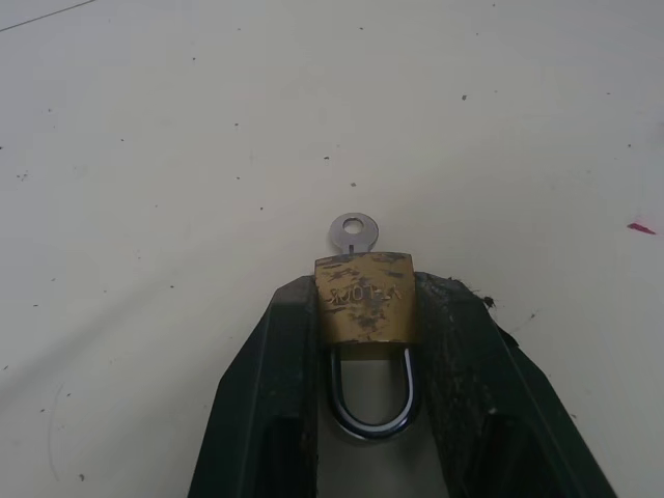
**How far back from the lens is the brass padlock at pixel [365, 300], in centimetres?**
It's about 9.0 cm away.

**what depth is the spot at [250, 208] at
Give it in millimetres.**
125 mm, roughly.

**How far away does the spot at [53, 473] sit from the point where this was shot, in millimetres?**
Roughly 88 mm.

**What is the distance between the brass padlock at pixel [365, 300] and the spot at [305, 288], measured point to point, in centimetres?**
Best guess: 1.3 cm.

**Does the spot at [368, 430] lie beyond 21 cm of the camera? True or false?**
false

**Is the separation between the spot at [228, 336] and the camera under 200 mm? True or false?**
true

